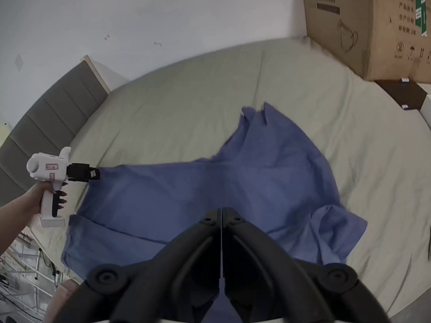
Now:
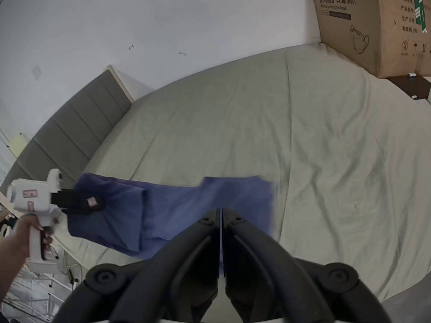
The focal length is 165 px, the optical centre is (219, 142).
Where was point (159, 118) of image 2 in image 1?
[126, 113]
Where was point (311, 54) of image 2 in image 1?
[293, 49]
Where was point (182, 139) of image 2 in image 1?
[140, 138]
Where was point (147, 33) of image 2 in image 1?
[123, 23]
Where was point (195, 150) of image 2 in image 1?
[148, 152]
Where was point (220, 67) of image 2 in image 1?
[196, 59]
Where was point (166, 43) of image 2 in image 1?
[142, 32]
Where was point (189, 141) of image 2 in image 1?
[145, 142]
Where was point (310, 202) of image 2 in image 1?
hidden
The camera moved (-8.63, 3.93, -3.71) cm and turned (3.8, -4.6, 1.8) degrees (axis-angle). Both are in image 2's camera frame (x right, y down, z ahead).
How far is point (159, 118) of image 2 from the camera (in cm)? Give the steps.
In image 1: (126, 113)
Lens distortion: too large to triangulate
Estimated depth ≈ 73.5 cm
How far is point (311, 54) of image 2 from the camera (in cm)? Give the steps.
In image 1: (293, 49)
Lens distortion: too large to triangulate
Estimated depth ≈ 69.1 cm
